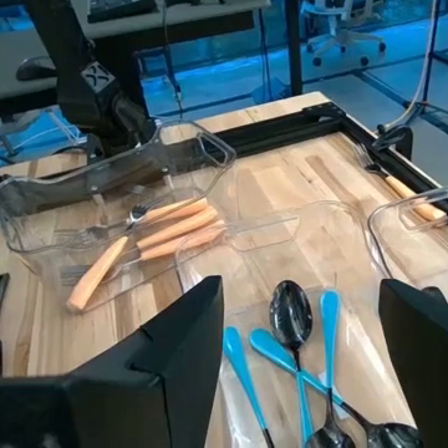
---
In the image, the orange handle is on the left.
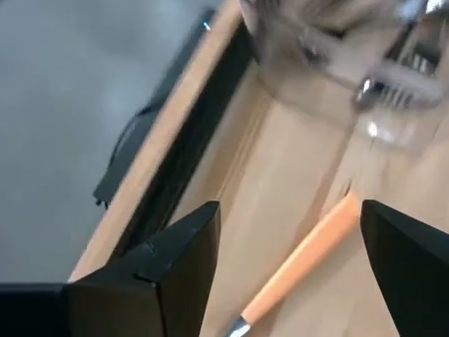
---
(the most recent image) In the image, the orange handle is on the right.
